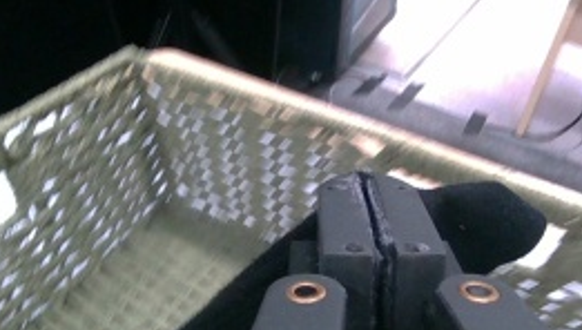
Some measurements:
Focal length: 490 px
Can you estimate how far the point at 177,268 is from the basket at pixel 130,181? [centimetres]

5.9 cm

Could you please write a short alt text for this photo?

A dark gripper holds a black item over a woven green basket.

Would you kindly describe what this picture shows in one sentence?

A slightly blurry close-up shows a dark grey gripper with a soft-looking black item at its jaws, above an empty-looking woven basket with a pale rim.

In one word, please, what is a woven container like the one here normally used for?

Storage

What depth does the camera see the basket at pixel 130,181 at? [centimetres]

29.1 cm

